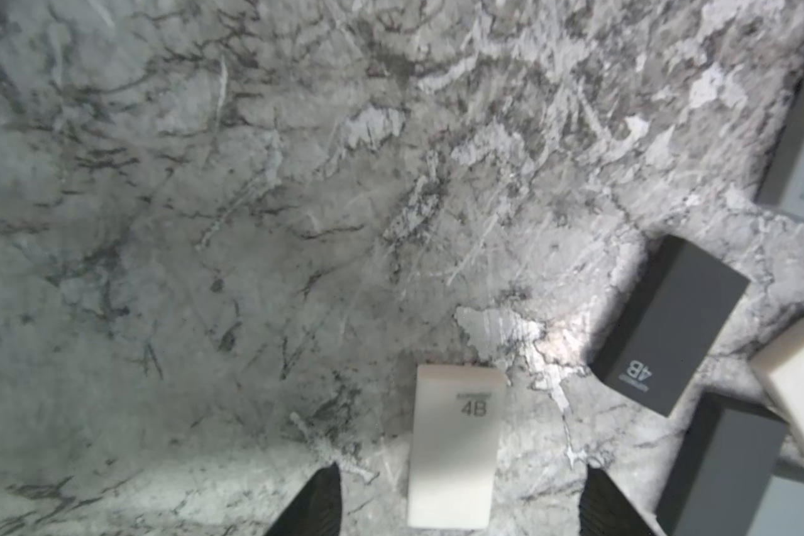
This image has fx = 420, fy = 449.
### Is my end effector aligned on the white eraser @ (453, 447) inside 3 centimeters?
yes

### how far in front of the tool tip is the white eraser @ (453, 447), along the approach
0.8 inches

